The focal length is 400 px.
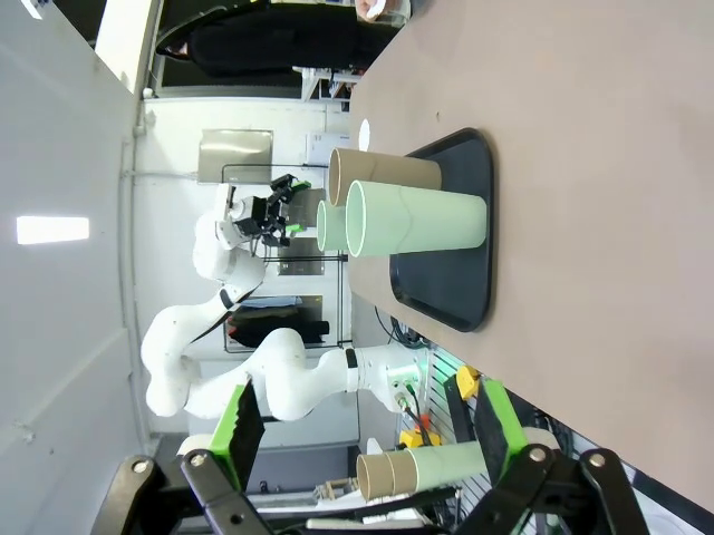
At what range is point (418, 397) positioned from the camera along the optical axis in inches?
38.43

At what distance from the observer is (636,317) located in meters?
0.262

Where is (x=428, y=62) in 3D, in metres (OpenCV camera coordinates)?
(0.115, -0.357, 0.605)

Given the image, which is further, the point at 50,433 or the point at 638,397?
the point at 50,433

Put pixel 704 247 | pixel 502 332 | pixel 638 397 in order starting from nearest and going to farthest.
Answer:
pixel 704 247, pixel 638 397, pixel 502 332

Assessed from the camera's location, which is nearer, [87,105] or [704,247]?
[704,247]

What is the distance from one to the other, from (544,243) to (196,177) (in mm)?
4242

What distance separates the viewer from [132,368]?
150.91 inches

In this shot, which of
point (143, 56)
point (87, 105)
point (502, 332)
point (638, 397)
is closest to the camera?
point (638, 397)

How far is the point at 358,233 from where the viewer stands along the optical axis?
48.5cm

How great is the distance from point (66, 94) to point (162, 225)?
1982mm

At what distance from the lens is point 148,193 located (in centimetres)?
389.2

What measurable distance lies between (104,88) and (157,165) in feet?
3.939

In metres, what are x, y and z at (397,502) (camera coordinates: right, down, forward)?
(0.067, 0.400, 0.641)

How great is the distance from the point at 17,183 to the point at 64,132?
28.99 inches

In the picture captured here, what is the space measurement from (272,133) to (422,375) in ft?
12.624

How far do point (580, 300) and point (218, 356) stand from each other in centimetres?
425.4

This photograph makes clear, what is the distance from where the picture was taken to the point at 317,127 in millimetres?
4282

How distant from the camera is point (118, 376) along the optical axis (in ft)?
11.221

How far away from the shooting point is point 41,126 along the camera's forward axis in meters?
1.875

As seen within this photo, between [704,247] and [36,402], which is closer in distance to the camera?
[704,247]

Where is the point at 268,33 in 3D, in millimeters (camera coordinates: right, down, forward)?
(-524, -1388, 1984)

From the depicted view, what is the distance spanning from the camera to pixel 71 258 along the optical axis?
8.276 feet
